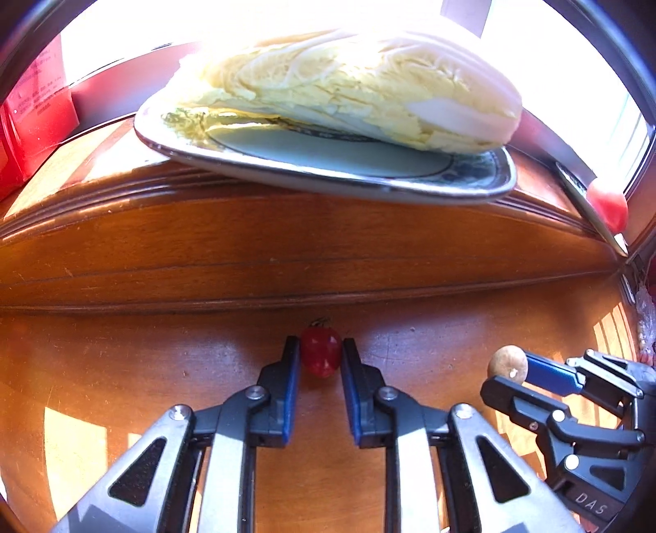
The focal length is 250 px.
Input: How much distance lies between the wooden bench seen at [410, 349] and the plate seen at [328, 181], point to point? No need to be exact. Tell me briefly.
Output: I'd say 139 mm.
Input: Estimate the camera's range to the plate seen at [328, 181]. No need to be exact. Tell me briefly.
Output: Maybe 44 mm.
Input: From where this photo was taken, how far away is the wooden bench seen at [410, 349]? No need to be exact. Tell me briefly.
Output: Close to 152 mm.
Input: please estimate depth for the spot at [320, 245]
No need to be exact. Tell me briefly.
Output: Maybe 119 mm.
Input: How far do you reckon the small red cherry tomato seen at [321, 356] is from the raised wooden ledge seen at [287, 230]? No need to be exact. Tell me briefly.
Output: It's about 58 mm.
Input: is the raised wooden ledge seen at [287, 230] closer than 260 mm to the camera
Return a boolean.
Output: True
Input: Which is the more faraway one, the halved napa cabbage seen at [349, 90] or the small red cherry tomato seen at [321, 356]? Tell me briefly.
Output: That would be the small red cherry tomato.
